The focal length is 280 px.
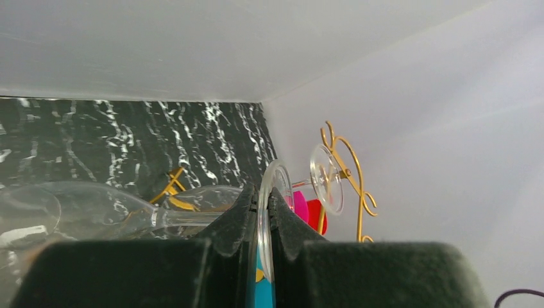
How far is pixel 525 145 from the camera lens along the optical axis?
0.614 metres

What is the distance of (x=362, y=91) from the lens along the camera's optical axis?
78.5 cm

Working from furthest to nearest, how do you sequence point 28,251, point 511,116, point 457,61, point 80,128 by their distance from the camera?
point 457,61, point 511,116, point 80,128, point 28,251

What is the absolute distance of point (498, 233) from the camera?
0.662 meters

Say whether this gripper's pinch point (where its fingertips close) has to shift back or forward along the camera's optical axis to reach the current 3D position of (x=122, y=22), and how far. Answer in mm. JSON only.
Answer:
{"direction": "forward", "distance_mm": 164}

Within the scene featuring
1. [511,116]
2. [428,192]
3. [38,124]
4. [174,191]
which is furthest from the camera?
[428,192]

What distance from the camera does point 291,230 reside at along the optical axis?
0.084 metres

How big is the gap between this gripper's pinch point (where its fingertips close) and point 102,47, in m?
0.321

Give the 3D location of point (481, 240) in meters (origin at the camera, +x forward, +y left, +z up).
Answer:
(0.682, -0.534, -0.208)

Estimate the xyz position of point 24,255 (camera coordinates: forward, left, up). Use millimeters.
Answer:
(323, 287, -116)

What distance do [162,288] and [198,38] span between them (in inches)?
16.81

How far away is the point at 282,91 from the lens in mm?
856

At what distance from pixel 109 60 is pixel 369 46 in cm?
59.4

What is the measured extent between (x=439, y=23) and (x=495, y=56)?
0.478 feet

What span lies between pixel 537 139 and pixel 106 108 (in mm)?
876

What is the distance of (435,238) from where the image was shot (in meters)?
0.735

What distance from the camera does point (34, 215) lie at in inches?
13.49

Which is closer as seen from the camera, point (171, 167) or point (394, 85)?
point (171, 167)

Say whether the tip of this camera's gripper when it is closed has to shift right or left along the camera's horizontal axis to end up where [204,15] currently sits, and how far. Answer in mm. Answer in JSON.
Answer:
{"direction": "left", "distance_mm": 77}

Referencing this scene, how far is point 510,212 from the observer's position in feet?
2.110

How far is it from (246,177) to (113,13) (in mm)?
492

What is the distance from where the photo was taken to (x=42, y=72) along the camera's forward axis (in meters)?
0.347

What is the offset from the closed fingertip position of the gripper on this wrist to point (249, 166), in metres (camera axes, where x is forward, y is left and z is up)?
(0.603, 0.046, -0.009)

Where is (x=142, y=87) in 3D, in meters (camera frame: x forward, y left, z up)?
(0.486, 0.219, 0.122)

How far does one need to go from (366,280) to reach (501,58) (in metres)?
0.816

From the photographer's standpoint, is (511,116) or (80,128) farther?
(511,116)
